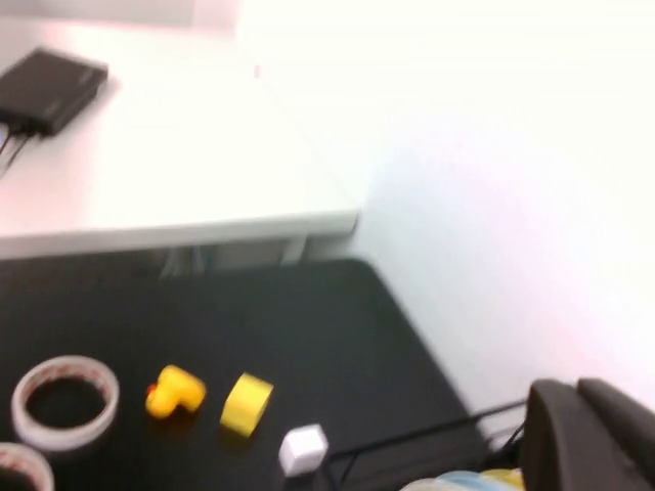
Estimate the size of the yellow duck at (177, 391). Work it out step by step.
Physical size ≈ 5.0 cm
Edge pixels: (158, 417), (190, 375)
Size in pixels = √((190 − 158)² + (417 − 375)²) = 53 px
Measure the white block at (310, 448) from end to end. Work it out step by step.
Physical size ≈ 5.1 cm
Edge pixels: (279, 456), (328, 444)
Size in pixels = √((328 − 279)² + (456 − 444)²) = 50 px
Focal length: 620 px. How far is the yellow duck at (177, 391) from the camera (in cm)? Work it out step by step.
Depth = focal length × physical size / size in pixels = 620 × 5.0 / 53 = 58.5 cm
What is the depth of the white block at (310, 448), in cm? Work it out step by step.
Depth = focal length × physical size / size in pixels = 620 × 5.1 / 50 = 63.2 cm
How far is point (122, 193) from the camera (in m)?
0.86
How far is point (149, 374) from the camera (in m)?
0.65
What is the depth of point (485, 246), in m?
0.72
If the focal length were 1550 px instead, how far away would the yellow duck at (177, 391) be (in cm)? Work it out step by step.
Depth = focal length × physical size / size in pixels = 1550 × 5.0 / 53 = 146.2 cm
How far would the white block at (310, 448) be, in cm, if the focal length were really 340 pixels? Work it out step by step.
Depth = focal length × physical size / size in pixels = 340 × 5.1 / 50 = 34.7 cm
